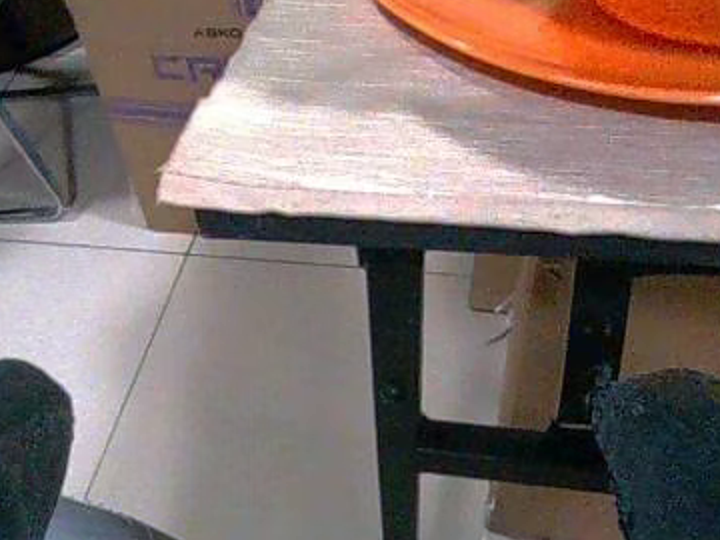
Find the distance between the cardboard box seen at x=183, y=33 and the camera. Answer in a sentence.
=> I'd estimate 987 mm.
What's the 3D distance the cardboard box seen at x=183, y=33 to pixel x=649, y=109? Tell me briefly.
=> approx 822 mm
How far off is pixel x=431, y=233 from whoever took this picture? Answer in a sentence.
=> I'd estimate 243 mm.
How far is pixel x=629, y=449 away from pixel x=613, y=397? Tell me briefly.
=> About 9 mm.
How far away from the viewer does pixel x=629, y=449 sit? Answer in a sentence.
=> Its depth is about 94 mm.
